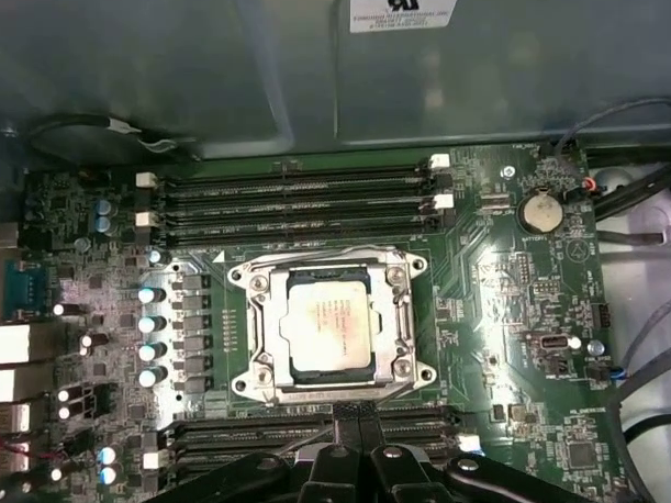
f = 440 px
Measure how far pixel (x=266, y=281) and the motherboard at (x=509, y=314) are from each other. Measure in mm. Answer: ~125 millimeters
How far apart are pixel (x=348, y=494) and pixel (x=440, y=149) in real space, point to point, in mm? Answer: ~185 millimeters
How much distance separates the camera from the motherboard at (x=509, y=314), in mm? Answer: ~224 millimeters
